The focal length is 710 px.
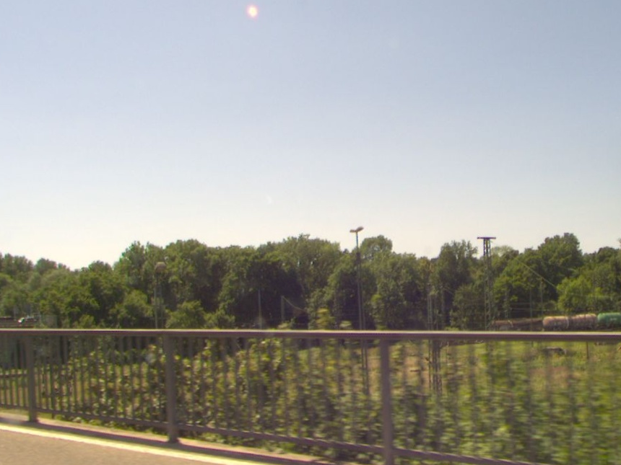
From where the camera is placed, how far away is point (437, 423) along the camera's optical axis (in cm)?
556

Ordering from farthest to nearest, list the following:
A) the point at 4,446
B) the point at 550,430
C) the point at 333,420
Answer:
the point at 4,446, the point at 333,420, the point at 550,430

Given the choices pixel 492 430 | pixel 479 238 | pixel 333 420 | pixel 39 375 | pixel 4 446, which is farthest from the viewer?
pixel 479 238

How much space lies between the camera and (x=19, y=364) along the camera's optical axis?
328 inches

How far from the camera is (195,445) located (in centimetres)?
964

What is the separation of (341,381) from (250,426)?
114cm

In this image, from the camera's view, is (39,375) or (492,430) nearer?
(492,430)

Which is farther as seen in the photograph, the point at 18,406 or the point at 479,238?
the point at 479,238

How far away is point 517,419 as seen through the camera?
16.3 ft

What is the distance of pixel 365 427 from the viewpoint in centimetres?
592

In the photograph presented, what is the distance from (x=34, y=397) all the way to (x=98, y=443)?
1709 mm

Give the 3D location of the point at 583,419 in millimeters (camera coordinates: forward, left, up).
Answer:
(4881, -1978, -1297)

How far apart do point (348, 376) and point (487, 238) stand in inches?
2358

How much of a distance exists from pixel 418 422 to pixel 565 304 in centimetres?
5321

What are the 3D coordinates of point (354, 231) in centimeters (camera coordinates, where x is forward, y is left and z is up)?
(3528, -222, 4)

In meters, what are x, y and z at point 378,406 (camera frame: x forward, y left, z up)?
(6.10, -0.60, -1.48)

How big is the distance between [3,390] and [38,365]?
833 millimetres

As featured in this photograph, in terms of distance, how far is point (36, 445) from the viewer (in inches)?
264

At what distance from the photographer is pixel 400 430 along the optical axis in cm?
600

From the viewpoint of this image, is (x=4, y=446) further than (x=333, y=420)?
Yes

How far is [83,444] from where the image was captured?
666cm

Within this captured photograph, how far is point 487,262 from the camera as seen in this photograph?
6372cm

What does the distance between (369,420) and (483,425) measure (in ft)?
3.13
